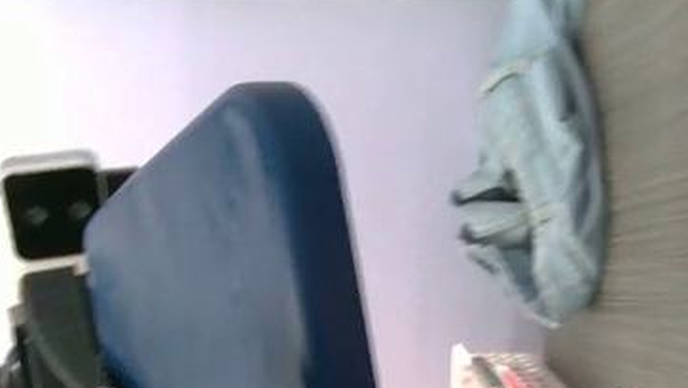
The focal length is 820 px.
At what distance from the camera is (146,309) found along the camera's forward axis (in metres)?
0.218

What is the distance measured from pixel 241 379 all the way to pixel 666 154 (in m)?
0.469

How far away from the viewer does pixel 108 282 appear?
10.07 inches

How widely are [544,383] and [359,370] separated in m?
0.637

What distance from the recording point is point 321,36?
88.4cm

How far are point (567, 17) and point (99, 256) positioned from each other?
0.550m

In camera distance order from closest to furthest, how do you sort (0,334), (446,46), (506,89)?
1. (506,89)
2. (0,334)
3. (446,46)

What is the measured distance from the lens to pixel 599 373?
0.654 meters

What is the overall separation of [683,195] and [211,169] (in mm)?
444

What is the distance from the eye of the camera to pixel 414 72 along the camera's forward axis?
2.928 feet

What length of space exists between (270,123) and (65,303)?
207mm

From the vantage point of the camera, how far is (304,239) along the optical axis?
5.34 inches

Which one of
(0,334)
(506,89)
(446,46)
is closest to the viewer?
(506,89)

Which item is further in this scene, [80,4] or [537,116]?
[80,4]

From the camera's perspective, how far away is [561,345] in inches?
29.13

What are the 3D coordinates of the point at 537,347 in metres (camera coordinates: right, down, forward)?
(0.196, 0.155, 0.812)

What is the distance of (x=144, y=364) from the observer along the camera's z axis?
227mm

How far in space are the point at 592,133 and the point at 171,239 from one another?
20.80 inches

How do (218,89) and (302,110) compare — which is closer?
(302,110)

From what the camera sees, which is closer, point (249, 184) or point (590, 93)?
point (249, 184)

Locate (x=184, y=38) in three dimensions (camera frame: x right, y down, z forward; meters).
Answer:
(-0.161, -0.155, 0.868)

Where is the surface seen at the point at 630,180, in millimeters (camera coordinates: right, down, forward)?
(214, -9, 610)

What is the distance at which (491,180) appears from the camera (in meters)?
0.749
